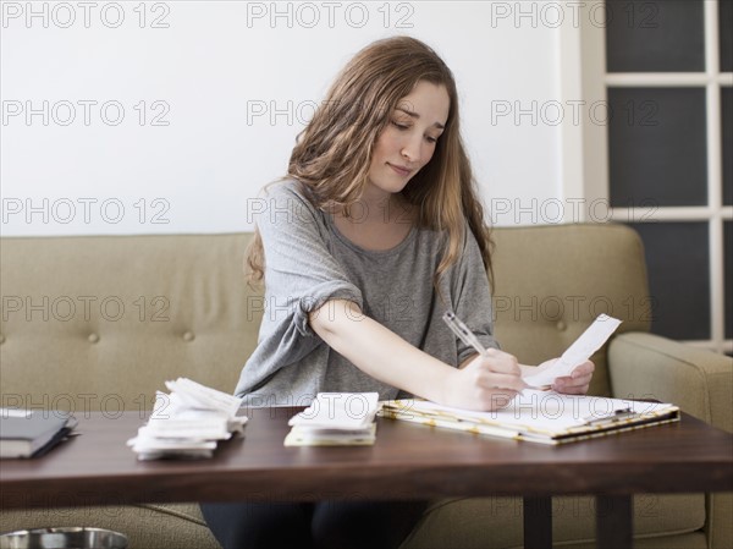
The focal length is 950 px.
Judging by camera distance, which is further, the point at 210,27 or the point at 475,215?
the point at 210,27

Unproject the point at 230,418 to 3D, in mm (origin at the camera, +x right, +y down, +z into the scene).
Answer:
(-174, 184, 1209)

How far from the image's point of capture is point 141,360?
6.92 ft

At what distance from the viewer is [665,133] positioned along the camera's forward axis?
2736mm

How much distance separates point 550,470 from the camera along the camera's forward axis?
1037mm

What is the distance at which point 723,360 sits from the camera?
6.08 ft

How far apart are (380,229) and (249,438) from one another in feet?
2.22

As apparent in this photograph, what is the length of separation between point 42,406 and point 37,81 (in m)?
0.88

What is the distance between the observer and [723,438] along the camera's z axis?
3.83ft

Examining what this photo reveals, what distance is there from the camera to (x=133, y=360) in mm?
2107

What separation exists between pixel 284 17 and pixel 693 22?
119cm

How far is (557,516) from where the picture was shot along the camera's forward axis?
5.45 ft

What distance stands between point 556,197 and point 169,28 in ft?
3.67

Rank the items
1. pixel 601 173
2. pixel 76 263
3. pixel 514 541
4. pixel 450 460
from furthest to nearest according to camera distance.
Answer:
pixel 601 173
pixel 76 263
pixel 514 541
pixel 450 460

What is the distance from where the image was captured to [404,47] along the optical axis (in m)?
1.73

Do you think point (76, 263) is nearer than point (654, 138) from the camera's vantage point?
Yes

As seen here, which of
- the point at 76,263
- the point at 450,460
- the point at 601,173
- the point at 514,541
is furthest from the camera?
the point at 601,173

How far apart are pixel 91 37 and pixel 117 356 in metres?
0.87

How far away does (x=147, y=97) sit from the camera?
2447 millimetres

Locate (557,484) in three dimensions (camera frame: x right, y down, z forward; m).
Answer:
(0.21, 0.23, 1.04)

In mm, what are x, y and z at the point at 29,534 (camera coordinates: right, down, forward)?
(-434, 336, 1224)

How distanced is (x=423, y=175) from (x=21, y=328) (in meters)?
0.96

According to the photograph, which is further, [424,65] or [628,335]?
[628,335]
